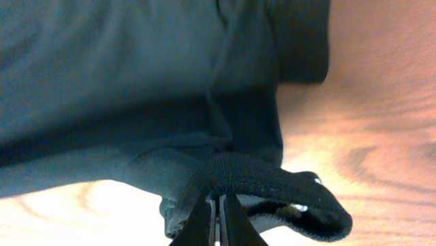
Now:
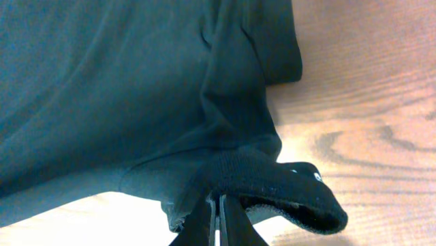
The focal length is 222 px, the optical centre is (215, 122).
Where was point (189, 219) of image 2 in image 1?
on the gripper
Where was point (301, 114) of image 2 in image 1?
[327, 123]
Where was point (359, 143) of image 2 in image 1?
[396, 161]
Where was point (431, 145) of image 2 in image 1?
out of view
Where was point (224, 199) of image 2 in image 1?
on the gripper
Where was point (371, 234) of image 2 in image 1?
out of view
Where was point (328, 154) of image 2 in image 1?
[358, 172]
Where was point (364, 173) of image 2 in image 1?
[400, 197]
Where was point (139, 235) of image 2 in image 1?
out of view
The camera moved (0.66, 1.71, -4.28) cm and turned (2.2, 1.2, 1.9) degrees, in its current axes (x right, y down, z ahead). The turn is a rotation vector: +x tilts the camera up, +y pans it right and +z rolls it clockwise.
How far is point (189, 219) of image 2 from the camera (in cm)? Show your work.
Match in image 1: it moves with the camera, so can't triangulate
Estimated depth ≈ 6.9 cm
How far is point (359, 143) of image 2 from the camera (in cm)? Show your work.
Match in image 1: (396, 161)
Lens distortion: small
Corrected for the turn = (396, 161) rotated by (-2.2, -1.2, -1.9) degrees = (391, 163)
Parallax in x = 391 - 359 = 32 px
Pixels from centre = 391 - 215 = 176 px
Depth = (focal length · move right - pixels from centre · move ahead) / parallax = (222 · 0.66 - 176 · (-4.28)) / 32 = (146.52 - (-753.28)) / 32 = 899.8 / 32 = 28.1 cm
